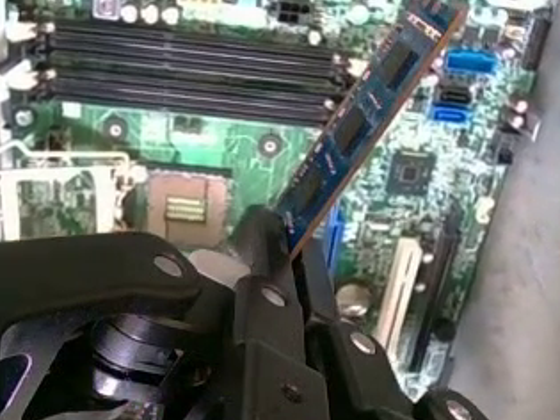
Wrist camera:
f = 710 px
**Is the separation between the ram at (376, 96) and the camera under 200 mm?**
yes

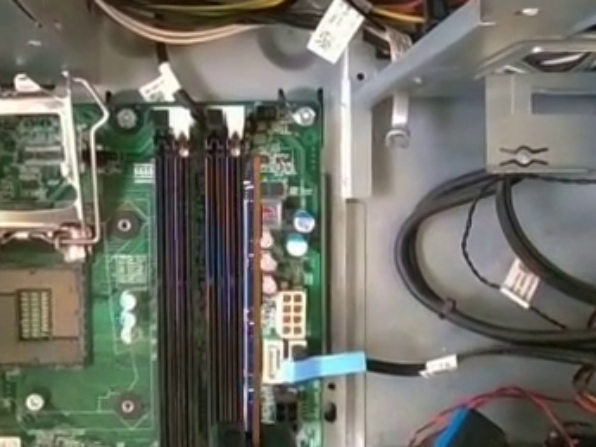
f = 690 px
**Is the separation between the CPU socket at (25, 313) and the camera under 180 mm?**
no

